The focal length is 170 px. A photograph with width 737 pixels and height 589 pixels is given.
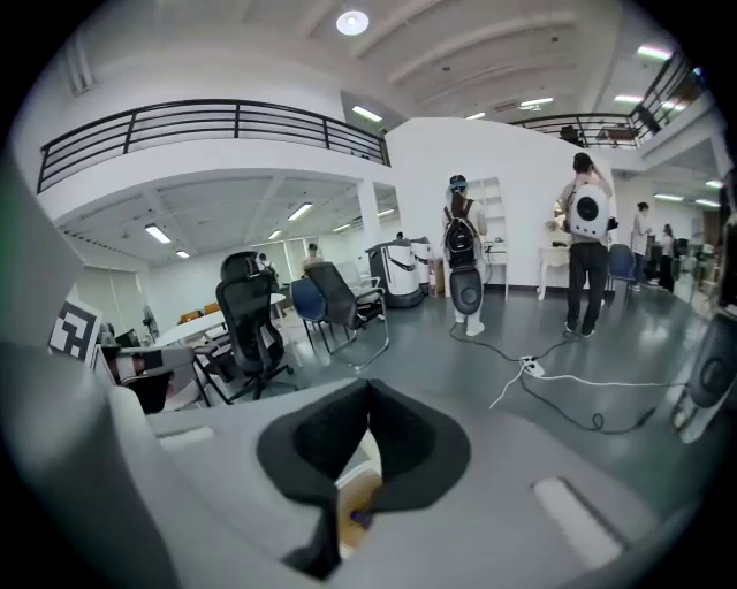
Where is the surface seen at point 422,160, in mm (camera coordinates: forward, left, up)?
(2885, -1004, 2642)

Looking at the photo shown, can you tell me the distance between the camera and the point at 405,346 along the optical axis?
1.719 m

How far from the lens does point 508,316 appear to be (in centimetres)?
179.5

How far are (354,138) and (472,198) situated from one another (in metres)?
2.734

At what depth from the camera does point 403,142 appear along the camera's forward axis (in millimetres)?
2993

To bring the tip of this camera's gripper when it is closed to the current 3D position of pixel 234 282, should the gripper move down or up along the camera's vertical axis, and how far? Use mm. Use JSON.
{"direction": "up", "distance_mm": 118}

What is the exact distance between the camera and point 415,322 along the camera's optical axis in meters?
2.225

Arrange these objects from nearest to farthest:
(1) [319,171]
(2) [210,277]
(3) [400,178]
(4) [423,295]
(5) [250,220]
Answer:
(1) [319,171] → (4) [423,295] → (3) [400,178] → (5) [250,220] → (2) [210,277]

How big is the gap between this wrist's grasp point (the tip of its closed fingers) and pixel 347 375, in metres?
1.509

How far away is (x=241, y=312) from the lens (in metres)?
0.936

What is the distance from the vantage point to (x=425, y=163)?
286.5cm

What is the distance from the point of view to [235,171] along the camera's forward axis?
159.4 centimetres

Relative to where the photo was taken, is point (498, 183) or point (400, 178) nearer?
point (498, 183)

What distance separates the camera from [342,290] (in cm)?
137.9

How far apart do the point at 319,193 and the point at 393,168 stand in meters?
1.808

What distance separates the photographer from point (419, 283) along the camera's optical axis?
3.146m

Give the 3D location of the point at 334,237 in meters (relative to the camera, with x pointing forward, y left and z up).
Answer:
(5.866, 1.294, 1.960)

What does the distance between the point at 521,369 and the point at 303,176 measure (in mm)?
3592

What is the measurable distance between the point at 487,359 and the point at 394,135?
4.509 metres

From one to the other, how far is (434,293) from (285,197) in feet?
12.340

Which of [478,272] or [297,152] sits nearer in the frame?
[478,272]

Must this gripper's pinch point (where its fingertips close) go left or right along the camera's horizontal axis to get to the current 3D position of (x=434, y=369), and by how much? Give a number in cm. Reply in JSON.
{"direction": "right", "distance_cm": 52.4}

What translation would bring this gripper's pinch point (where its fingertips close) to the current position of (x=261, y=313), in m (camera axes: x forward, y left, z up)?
(1.027, 0.785, -0.094)

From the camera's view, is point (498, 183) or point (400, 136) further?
point (400, 136)

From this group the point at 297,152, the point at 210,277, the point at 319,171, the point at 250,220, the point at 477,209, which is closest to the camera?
the point at 477,209

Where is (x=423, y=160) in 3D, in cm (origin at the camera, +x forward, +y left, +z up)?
(287.0, -102.2, 263.1)

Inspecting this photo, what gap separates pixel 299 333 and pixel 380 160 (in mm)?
4140
